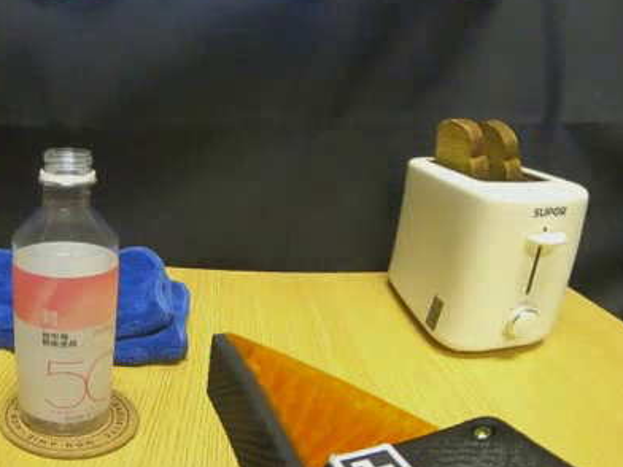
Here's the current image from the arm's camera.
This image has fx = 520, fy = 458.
Query: Camera-to-spot at column 45, row 218 range (cm)?
Result: 23.3
Query: Kindly provide the distance between the spot at column 334, row 119 and the spot at column 45, row 218. [cm]
Result: 42.1
Query: Depth estimate for the spot at column 0, row 164, please. [cm]
Result: 53.3
Query: Check whether the distance from the camera to the spot at column 371, row 38 is below 40 centimeters. Reply YES or NO.
Result: NO
Query: How far back from the lens is the spot at column 334, row 119 (cm)?
Result: 59.3
Query: So how far away from us is the spot at column 61, row 261 in this picture (cm)?
Result: 23.1
Query: Which is closer: the spot at column 251, row 251, the spot at column 81, row 111?
Result: spot at column 81, row 111
Query: Next, the distance between the spot at column 371, row 38 and the spot at column 61, row 261. [cm]
Result: 47.8
